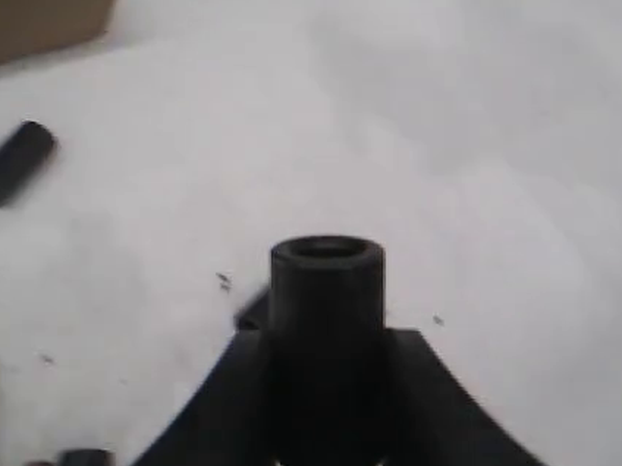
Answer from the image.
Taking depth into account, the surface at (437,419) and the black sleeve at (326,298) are 1.0 in apart.
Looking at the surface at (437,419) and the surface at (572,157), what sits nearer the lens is the surface at (437,419).
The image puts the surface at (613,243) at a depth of 17.1 in.
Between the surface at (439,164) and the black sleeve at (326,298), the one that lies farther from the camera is the surface at (439,164).
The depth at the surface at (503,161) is 16.9 in.
